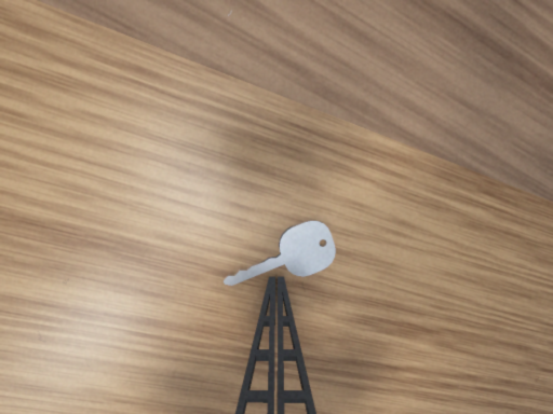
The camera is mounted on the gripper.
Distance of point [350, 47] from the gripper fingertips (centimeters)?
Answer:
About 11.8 centimeters.
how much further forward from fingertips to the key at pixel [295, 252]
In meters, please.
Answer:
0.008 meters more.
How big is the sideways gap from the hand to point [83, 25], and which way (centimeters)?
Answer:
From here, 7.8 centimeters to the left.
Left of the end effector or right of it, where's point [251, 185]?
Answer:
The answer is left.
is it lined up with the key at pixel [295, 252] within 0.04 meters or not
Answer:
Yep.
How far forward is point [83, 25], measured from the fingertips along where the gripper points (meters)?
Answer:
Around 0.051 meters forward.
